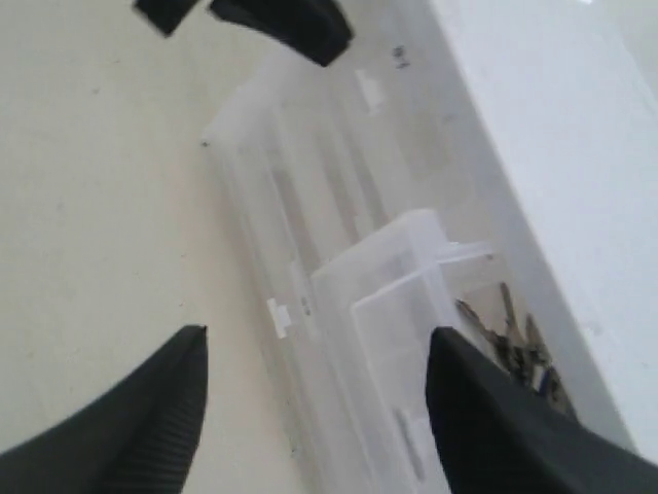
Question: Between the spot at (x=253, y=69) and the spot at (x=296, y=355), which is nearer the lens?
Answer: spot at (x=296, y=355)

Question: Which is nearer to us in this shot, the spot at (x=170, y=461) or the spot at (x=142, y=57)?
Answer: spot at (x=170, y=461)

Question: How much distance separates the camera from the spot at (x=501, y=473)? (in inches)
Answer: 3.1

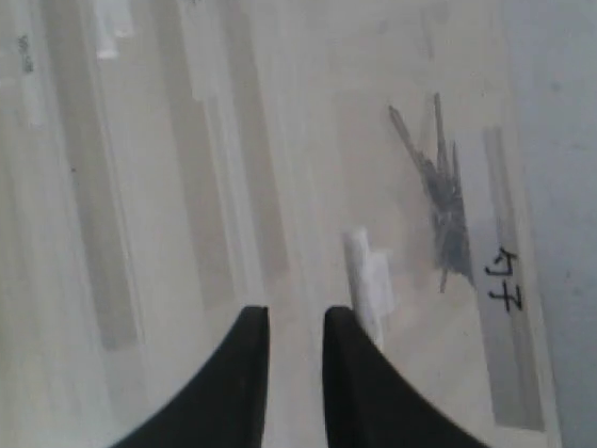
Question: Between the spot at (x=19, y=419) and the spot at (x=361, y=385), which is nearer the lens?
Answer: spot at (x=361, y=385)

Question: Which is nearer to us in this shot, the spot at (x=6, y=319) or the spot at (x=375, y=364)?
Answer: spot at (x=375, y=364)

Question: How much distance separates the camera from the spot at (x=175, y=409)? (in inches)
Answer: 3.0

